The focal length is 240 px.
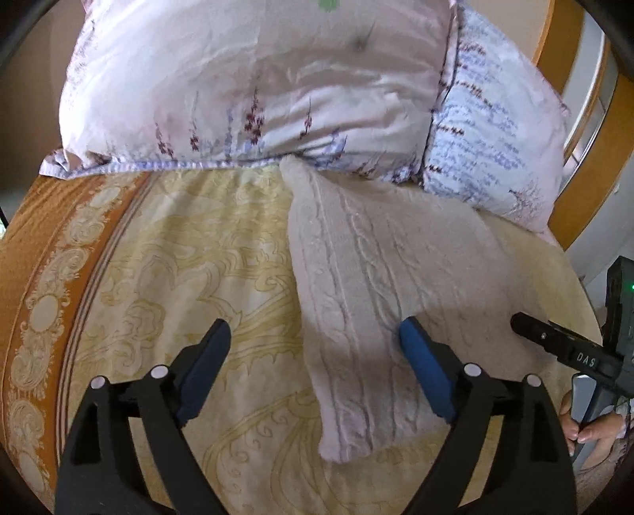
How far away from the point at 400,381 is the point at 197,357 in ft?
0.307

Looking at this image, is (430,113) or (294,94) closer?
(294,94)

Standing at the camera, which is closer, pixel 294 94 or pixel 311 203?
pixel 311 203

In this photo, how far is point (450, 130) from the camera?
27.5cm

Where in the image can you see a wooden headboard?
(563,48)

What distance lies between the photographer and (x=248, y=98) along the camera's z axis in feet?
0.652

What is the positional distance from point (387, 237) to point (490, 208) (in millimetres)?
306

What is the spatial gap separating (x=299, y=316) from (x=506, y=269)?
0.680 ft

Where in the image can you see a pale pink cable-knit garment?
(380, 285)

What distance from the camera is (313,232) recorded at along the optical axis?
0.487ft

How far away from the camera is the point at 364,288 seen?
4.91 inches

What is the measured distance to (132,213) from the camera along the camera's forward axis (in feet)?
0.631

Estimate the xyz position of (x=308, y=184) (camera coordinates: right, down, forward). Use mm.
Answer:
(-5, -55, 176)

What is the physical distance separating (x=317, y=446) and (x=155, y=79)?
32.8cm

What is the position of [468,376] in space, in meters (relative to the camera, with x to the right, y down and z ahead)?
(0.053, 0.041, 0.065)

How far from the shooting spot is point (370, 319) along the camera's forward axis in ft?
0.383

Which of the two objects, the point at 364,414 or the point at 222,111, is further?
the point at 222,111

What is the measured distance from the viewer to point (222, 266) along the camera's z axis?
7.09 inches

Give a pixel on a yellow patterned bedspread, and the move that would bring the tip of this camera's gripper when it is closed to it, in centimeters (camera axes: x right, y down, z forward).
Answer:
(190, 269), offset (-9.7, -2.6, 4.1)

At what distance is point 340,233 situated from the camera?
0.145 metres
